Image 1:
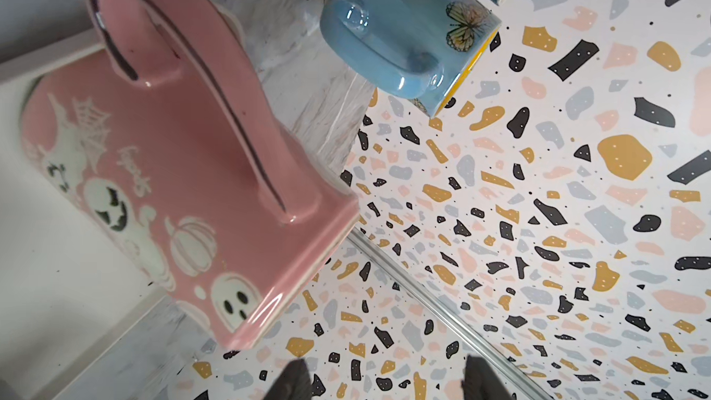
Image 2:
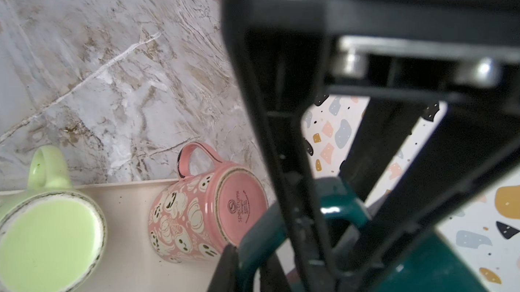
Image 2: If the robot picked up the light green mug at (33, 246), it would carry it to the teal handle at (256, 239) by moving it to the right in the frame.
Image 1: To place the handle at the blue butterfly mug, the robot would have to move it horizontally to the right in the image.
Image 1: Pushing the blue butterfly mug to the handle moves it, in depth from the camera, closer
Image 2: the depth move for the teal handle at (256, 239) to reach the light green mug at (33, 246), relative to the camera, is farther
